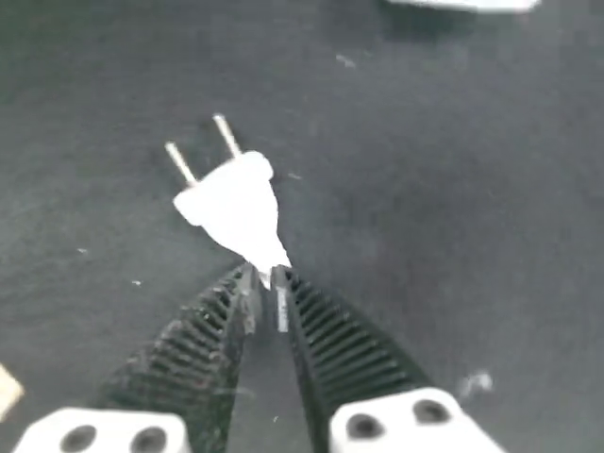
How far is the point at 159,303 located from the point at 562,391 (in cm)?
16.1

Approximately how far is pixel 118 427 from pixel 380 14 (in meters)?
0.102

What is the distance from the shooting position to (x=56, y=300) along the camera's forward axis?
123 millimetres

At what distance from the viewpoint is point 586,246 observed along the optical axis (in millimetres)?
142

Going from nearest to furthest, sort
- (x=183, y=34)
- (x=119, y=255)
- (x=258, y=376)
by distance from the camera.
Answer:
(x=183, y=34) < (x=119, y=255) < (x=258, y=376)

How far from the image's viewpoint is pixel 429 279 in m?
0.139

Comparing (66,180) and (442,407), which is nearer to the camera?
(442,407)

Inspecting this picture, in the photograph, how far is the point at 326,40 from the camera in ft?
0.338

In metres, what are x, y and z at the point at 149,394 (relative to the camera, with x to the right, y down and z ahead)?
(-0.028, 0.033, 0.082)

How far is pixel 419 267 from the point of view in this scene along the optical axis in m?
0.136

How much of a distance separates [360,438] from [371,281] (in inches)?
2.59

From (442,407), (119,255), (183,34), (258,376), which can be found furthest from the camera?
(258,376)

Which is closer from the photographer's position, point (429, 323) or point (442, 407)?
point (442, 407)

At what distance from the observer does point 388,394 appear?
0.271 ft

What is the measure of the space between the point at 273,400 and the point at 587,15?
14.9cm

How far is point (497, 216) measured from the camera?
0.432 ft

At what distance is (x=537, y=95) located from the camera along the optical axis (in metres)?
0.117

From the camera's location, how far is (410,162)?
4.72 inches

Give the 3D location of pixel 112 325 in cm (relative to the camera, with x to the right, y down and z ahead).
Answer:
(-5.5, 3.1, 12.9)

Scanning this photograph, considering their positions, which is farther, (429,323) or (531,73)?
(429,323)

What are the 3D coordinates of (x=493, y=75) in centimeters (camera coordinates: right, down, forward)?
(5.1, -3.8, 11.2)

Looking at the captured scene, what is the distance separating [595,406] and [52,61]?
0.232 meters

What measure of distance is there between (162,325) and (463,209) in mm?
98
